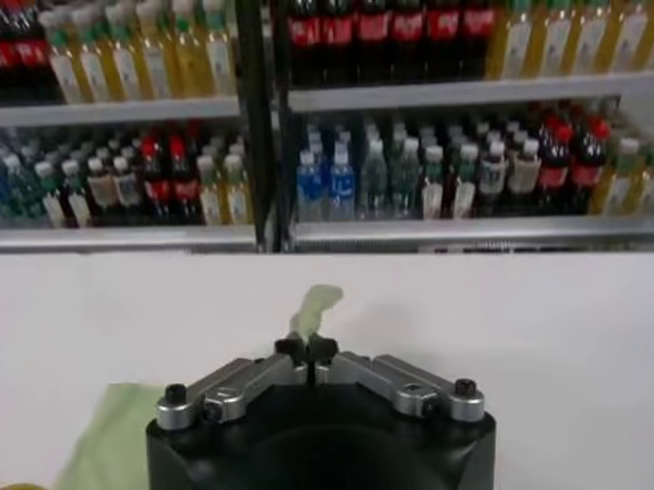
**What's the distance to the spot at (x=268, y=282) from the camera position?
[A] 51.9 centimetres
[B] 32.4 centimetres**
B

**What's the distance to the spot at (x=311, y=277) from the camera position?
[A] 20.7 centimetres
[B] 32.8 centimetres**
B

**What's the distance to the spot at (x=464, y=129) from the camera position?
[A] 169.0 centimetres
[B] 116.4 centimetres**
B

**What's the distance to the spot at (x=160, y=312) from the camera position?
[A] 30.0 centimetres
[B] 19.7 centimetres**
A

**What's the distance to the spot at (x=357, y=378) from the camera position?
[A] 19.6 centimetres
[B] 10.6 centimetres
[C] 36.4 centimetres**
A

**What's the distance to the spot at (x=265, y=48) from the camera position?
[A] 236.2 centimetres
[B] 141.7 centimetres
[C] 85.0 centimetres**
C

